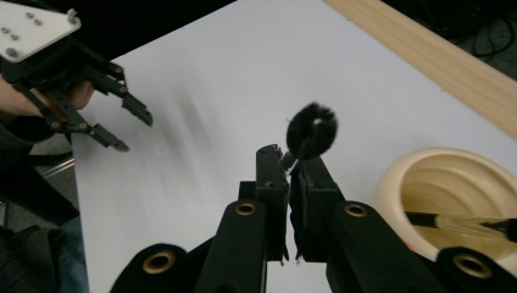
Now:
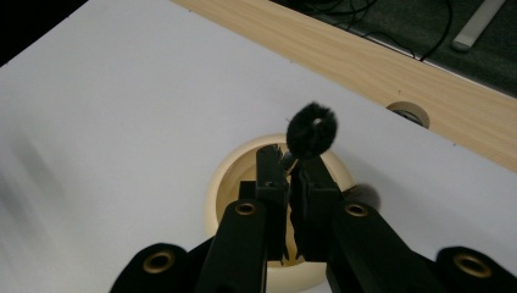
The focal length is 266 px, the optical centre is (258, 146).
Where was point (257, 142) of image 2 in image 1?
[446, 152]
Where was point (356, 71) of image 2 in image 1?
[511, 117]
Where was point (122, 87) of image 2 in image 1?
[275, 72]
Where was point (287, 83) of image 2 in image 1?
[437, 109]
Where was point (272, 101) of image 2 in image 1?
[419, 122]
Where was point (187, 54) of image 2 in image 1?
[339, 59]
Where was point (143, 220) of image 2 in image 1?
hidden
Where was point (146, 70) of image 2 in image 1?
[299, 63]
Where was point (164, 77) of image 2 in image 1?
[314, 73]
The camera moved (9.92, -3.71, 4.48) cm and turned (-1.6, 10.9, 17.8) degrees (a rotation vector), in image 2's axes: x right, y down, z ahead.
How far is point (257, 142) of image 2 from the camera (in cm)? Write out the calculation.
Same point in image 1: (446, 152)
Lens distortion: small
Corrected for the turn = (446, 152) rotated by (1.6, -10.9, -17.8) degrees = (372, 100)
Shift in x = 372 - 257 = 115 px
Pixels from centre = 372 - 258 = 114 px
Depth = (focal length · move right - pixels from centre · move ahead) / shift = (266 · 9.92 - 114 · 4.48) / 115 = (2638.72 - 510.72) / 115 = 2128 / 115 = 18.5 cm
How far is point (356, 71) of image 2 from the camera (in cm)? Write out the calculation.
Same point in image 1: (511, 117)
Lens distortion: small
Corrected for the turn = (511, 117) rotated by (1.6, -10.9, -17.8) degrees = (412, 55)
Shift in x = 412 - 356 = 56 px
Pixels from centre = 412 - 258 = 154 px
Depth = (focal length · move right - pixels from centre · move ahead) / shift = (266 · 9.92 - 154 · 4.48) / 56 = (2638.72 - 689.92) / 56 = 1948.8 / 56 = 34.8 cm
